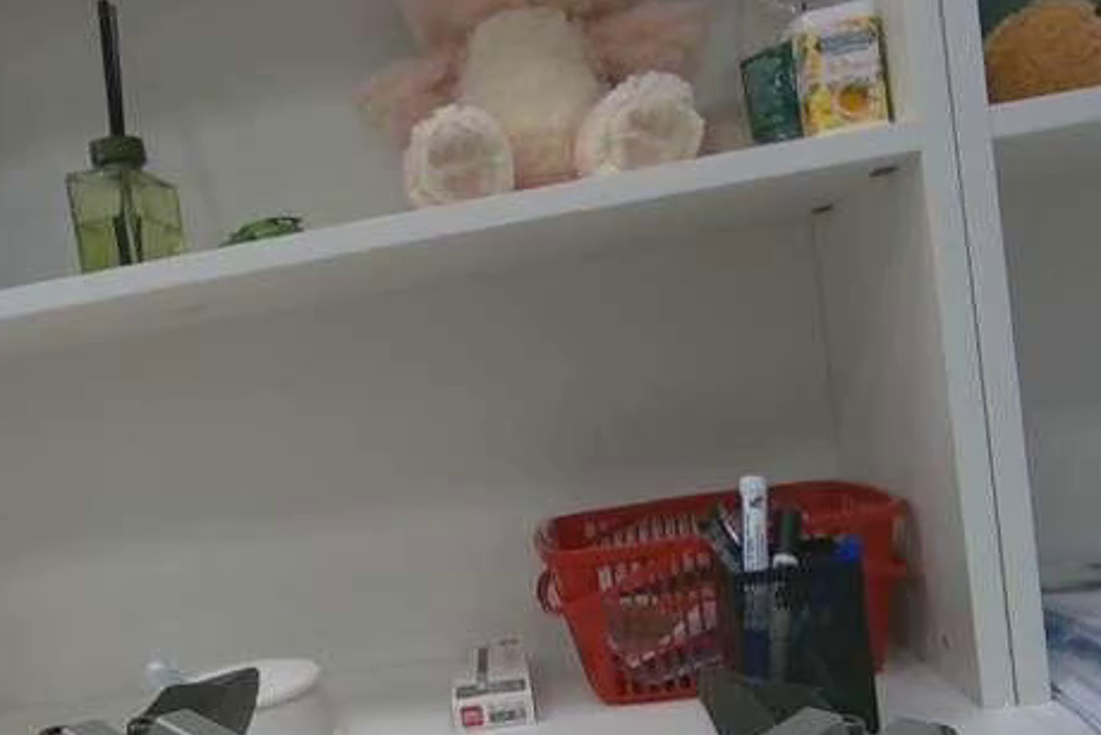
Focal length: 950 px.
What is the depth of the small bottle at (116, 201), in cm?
71.0
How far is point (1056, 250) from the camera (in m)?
0.741
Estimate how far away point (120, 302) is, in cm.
62.2
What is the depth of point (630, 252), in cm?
77.3
